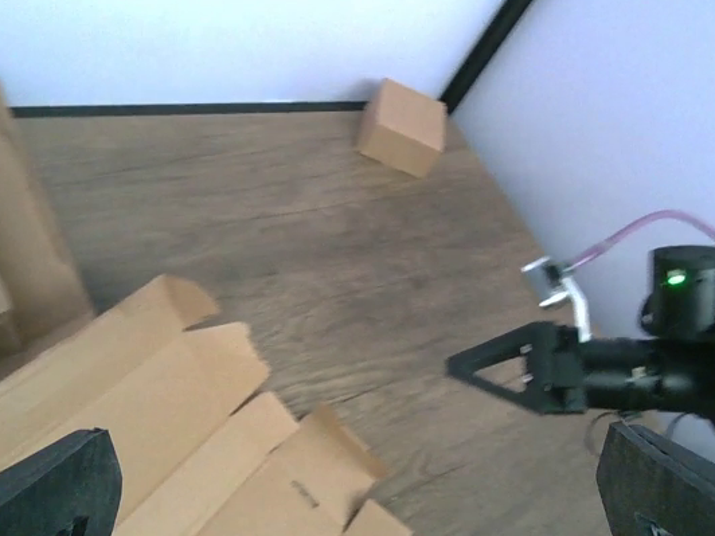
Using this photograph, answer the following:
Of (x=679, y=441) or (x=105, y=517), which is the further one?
(x=679, y=441)

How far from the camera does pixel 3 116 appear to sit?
513 millimetres

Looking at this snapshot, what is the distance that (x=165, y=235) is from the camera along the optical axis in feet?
1.788

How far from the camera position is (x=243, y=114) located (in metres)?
0.694

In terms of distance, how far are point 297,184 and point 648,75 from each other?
0.482 meters

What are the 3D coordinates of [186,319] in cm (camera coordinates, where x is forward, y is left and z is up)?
(41.7, 13.6, -4.0)

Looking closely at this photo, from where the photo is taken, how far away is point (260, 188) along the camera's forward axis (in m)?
0.634

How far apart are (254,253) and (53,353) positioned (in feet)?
0.866

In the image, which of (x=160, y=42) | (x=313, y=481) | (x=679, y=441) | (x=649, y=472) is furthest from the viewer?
(x=679, y=441)

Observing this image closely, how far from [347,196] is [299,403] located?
29.3cm

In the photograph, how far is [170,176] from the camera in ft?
1.935

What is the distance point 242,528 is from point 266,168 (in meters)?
0.409

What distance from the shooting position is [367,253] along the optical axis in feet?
2.125

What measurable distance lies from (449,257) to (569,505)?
0.322 metres

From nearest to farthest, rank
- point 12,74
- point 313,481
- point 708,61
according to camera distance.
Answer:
point 313,481, point 12,74, point 708,61

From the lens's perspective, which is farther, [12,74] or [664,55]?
[664,55]

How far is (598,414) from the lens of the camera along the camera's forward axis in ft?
2.148

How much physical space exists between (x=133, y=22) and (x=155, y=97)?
0.354 feet

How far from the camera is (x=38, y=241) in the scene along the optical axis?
452mm

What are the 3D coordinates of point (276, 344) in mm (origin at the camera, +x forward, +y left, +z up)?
(529, 82, -77)

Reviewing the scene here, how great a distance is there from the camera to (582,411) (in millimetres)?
377

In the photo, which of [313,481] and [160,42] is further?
[160,42]

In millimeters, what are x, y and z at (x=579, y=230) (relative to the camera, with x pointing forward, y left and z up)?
(803, -340, 58)
